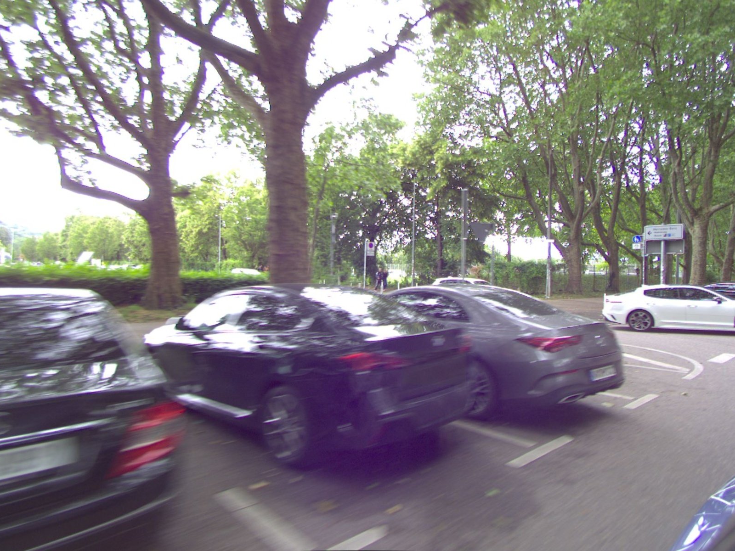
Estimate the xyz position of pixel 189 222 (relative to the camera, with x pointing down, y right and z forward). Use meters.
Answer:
(-6.70, -23.42, 59.55)

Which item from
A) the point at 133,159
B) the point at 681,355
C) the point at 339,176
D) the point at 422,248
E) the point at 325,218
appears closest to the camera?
the point at 681,355

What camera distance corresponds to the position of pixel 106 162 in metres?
12.6

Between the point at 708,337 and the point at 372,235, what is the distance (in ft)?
94.8

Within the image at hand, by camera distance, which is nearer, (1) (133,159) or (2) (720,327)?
(2) (720,327)

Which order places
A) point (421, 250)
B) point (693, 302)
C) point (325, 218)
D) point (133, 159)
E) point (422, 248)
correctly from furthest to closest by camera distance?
point (421, 250)
point (422, 248)
point (325, 218)
point (133, 159)
point (693, 302)

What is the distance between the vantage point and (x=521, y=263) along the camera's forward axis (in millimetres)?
29807

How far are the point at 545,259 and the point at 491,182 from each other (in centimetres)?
1075

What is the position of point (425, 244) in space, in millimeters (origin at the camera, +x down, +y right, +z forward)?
(-2491, 4847, 38081)

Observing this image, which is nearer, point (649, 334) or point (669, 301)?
point (649, 334)

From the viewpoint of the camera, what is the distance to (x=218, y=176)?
16295 millimetres

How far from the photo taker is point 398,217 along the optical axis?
37.1m

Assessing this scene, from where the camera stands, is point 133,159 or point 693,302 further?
point 133,159

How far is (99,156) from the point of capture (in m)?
12.5

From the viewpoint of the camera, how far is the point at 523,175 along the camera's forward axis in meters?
33.4

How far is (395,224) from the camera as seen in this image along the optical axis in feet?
123

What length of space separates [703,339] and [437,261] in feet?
77.6

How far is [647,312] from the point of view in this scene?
45.7 ft

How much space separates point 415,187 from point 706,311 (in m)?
24.7

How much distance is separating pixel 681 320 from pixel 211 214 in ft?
185

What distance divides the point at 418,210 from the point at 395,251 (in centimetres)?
426

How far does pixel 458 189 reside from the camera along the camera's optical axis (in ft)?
108

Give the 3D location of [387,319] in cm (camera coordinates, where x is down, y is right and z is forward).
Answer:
(37, 17, 392)
